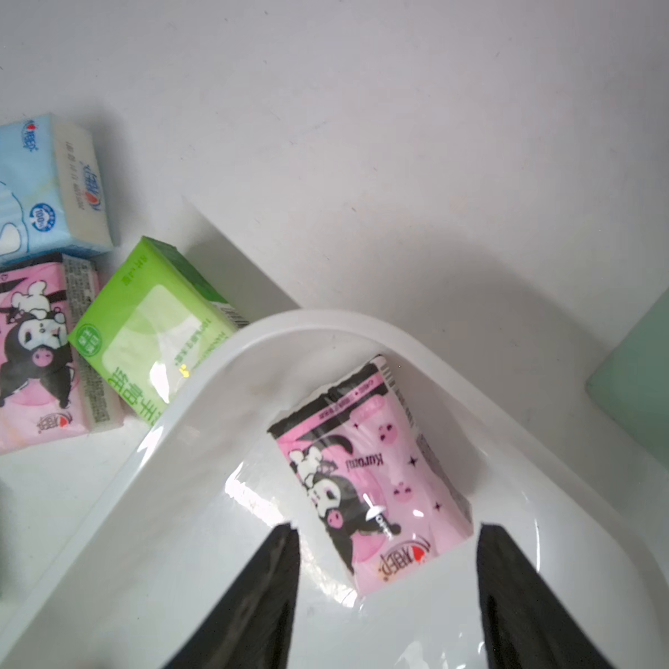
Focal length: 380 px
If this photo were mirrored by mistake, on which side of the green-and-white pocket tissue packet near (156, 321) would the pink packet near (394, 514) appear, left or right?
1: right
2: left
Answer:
2
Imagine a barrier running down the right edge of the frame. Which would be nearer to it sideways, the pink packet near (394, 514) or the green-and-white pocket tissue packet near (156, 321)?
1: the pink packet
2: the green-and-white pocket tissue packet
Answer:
1
